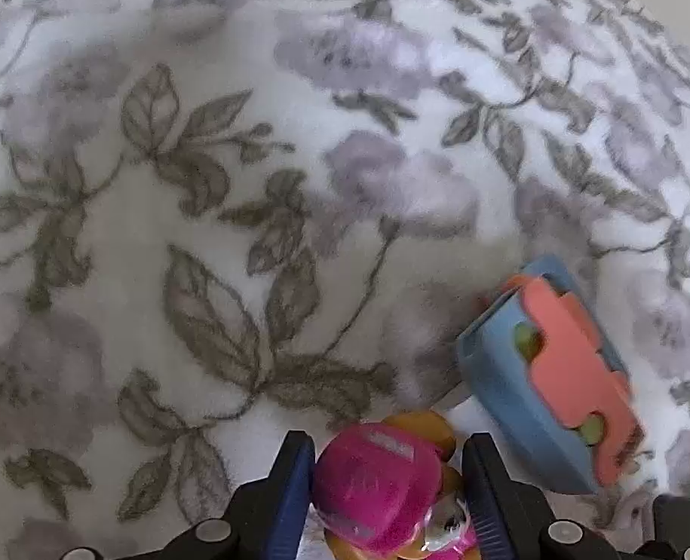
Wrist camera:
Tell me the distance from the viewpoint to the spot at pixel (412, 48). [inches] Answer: From where the picture was taken, the spot at pixel (412, 48) is about 8.0 in away.
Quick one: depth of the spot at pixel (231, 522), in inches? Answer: In camera coordinates, the spot at pixel (231, 522) has a depth of 3.2 in.
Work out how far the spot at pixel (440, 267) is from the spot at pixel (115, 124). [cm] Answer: As the crow flies, the spot at pixel (440, 267) to the spot at pixel (115, 124) is 14.7 cm.
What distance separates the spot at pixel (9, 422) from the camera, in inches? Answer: The spot at pixel (9, 422) is at a depth of 5.1 in.
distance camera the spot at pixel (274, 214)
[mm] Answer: The camera is separated from the spot at pixel (274, 214) by 171 mm.
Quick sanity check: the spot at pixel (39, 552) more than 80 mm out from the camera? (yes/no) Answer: Yes
